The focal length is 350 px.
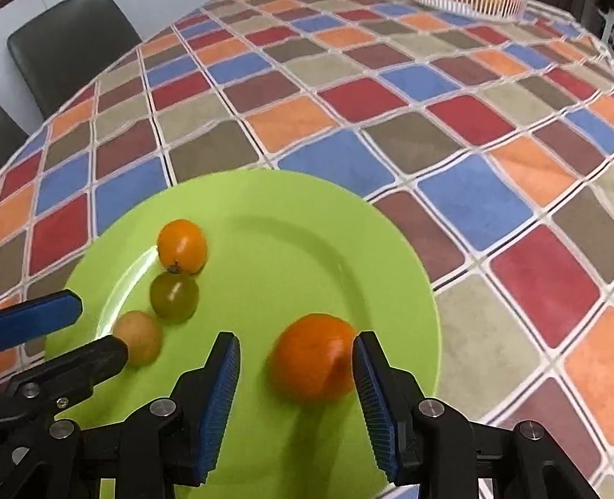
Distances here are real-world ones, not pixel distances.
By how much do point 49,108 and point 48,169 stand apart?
594 mm

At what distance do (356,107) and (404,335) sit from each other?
0.718 ft

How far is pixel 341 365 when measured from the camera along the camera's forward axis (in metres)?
0.14

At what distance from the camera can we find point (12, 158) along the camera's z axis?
340mm

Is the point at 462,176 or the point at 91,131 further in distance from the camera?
the point at 91,131

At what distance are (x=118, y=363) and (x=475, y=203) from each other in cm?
22.9

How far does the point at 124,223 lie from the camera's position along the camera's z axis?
0.700ft

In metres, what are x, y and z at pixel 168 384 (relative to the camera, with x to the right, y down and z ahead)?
(-0.072, 0.071, 0.165)

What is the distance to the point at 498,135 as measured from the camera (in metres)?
0.26

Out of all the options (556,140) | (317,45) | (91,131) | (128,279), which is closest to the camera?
(128,279)

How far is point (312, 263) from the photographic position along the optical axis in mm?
198

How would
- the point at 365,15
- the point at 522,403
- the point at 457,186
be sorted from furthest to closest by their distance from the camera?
the point at 365,15, the point at 457,186, the point at 522,403

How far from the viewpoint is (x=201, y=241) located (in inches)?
7.58

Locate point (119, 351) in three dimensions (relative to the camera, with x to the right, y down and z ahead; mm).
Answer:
(-74, 41, 122)

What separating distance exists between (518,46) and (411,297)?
0.47m

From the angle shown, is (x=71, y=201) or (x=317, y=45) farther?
(x=317, y=45)

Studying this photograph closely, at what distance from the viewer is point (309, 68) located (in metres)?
0.35

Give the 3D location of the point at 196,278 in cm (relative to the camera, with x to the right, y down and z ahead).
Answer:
(-6.5, 1.7, 20.0)

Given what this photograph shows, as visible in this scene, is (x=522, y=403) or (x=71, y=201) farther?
(x=71, y=201)

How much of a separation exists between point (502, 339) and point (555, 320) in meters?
0.04

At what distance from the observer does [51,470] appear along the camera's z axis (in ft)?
0.16

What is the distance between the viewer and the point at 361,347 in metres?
0.11

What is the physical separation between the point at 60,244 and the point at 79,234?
2.2cm
